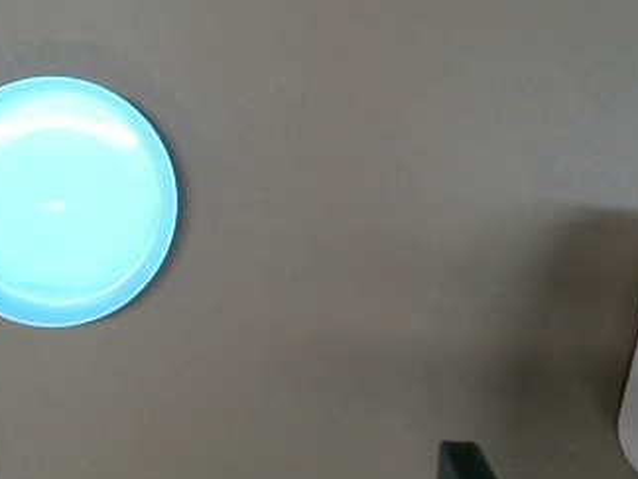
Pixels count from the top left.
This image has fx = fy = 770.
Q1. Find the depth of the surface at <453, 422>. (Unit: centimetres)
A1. The range from the camera to the surface at <453, 422> is 61.2cm.

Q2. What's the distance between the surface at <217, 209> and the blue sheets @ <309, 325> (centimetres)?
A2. No blue sheets in view, so I can't say.

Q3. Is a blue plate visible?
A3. yes

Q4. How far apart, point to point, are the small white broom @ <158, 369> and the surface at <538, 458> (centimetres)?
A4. I can't answer that: there isn't a small white broom in the photo.

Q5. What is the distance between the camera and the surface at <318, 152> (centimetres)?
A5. In camera coordinates, the surface at <318, 152> has a depth of 58.4cm.

